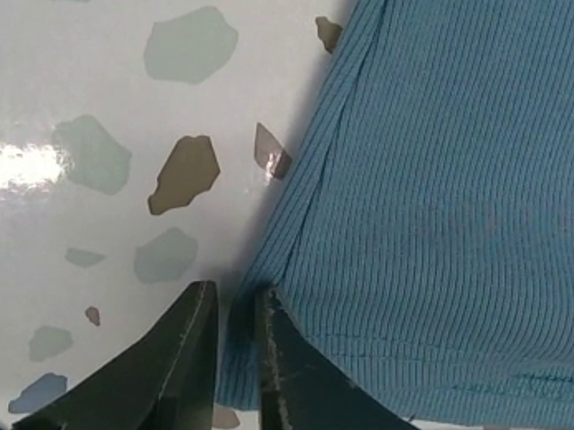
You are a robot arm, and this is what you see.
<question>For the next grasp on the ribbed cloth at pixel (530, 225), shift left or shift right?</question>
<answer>right</answer>
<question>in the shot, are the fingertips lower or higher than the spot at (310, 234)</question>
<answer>lower</answer>
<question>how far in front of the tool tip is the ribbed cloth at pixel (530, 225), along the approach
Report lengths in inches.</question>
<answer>0.7 in</answer>
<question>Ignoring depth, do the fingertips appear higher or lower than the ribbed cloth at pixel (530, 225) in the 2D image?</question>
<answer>lower</answer>
